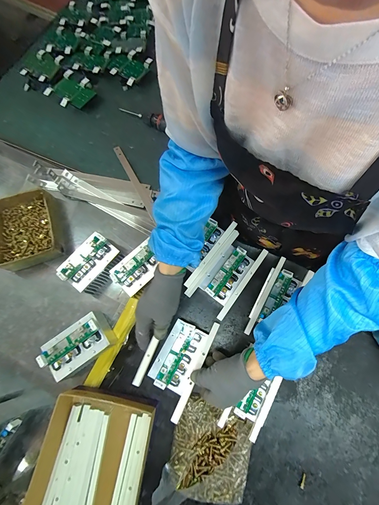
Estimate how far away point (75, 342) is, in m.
0.446
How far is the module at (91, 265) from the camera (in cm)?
52.9
